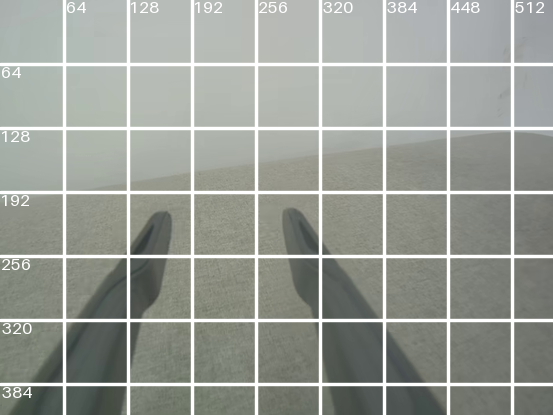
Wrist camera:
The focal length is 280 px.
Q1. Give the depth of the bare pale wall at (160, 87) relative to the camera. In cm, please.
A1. 42.7

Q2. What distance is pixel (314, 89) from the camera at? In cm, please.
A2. 52.1

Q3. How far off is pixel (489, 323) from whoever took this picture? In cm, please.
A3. 18.4

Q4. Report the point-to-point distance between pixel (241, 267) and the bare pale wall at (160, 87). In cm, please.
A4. 36.0

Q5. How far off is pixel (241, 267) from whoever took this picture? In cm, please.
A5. 20.9

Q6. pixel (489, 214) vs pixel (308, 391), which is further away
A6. pixel (489, 214)

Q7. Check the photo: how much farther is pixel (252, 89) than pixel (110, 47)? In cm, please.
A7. 10.6

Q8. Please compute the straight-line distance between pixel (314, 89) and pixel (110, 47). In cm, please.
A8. 34.4

